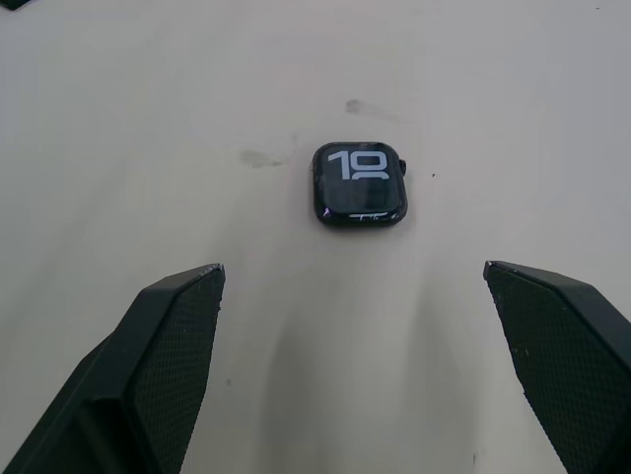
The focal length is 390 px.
What's the z-distance of pixel <526, 388> from the camera (inches)? Tell me briefly.
About 3.3 inches.

What's the z-distance of pixel <544, 408> from the camera (inches)? Tell me briefly.
About 3.0 inches.

What's the z-distance of pixel <346, 418> from the camera (inches)? Tell me briefly.
About 4.5 inches.

What's the z-distance of pixel <488, 439> from the camera (inches)? Tell me briefly.
About 4.3 inches.

What's the z-distance of pixel <518, 343> from the camera (inches)? Tell me briefly.
About 3.4 inches.

